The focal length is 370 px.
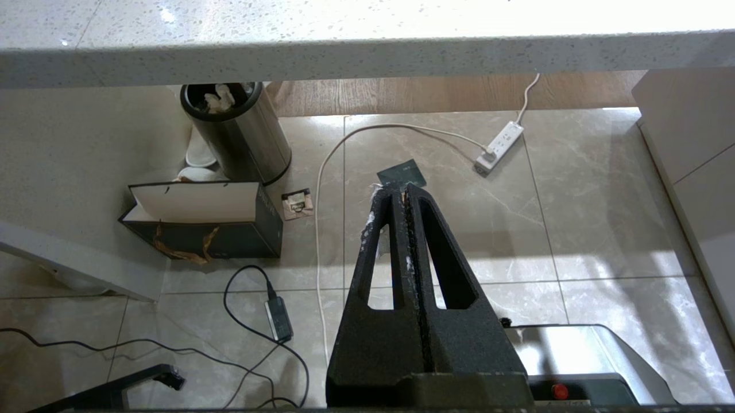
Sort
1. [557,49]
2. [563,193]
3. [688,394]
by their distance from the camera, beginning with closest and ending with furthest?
[557,49] → [688,394] → [563,193]

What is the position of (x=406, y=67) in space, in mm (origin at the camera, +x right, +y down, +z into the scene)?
(33, -117, 306)

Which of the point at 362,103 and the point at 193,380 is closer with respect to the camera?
the point at 193,380

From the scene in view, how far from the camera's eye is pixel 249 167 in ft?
3.647

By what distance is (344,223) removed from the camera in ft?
3.721

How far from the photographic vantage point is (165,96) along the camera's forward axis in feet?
3.480

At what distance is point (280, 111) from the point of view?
1.336m

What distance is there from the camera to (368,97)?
1.361m

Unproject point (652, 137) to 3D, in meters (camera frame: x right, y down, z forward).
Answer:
(0.872, -0.223, 1.131)

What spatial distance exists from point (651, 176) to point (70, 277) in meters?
1.758

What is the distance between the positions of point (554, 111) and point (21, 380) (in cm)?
177.8

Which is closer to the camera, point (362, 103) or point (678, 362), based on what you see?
point (678, 362)

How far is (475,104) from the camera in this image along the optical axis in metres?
1.337

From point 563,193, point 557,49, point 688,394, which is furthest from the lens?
point 563,193

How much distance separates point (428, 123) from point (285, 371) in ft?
2.936

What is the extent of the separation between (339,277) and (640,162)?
1.040 meters

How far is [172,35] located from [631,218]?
127.4 centimetres

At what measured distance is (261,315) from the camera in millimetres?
1017

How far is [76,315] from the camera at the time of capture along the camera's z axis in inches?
40.84

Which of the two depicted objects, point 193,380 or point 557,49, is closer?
point 557,49

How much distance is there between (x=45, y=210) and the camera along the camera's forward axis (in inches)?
27.77

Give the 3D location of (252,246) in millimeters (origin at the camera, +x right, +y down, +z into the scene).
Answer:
(-303, 94, 994)

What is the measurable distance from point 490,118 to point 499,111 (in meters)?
0.048
